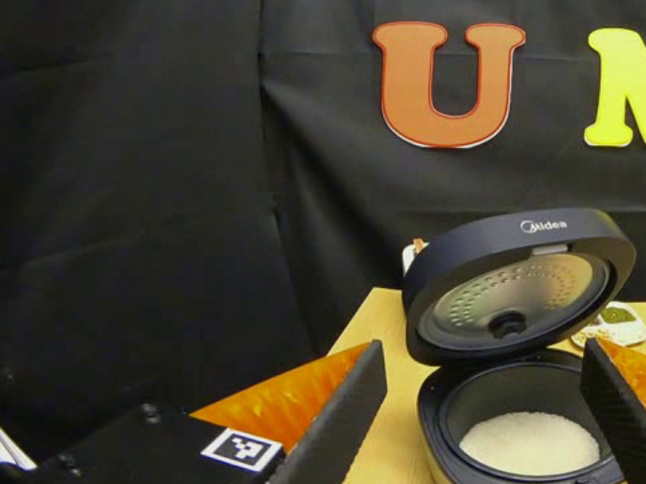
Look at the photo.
nearer the camera? point x=190, y=95 or point x=268, y=268
Use a full sentence. Answer: When point x=190, y=95 and point x=268, y=268 are compared by distance to the camera, the closer is point x=190, y=95.
How much is the distance from point x=490, y=95 to point x=557, y=383? Use a full sentence. Answer: The Euclidean distance from point x=490, y=95 to point x=557, y=383 measures 631 millimetres.
Depth of point x=557, y=383 from the viewer? Use a full sentence. Answer: The z-distance from the camera to point x=557, y=383 is 433 millimetres.
how far away is point x=494, y=51 from the camera in this shot
Use a full sentence. Answer: The distance from the camera to point x=494, y=51 comes out to 714 millimetres.
Camera-to-point x=191, y=256 range? Use a full sentence. Answer: The depth of point x=191, y=256 is 838 millimetres.
Between point x=190, y=95 and point x=607, y=119, what's the distance? Use a full sentence. Answer: Between point x=190, y=95 and point x=607, y=119, the distance is 837 millimetres.
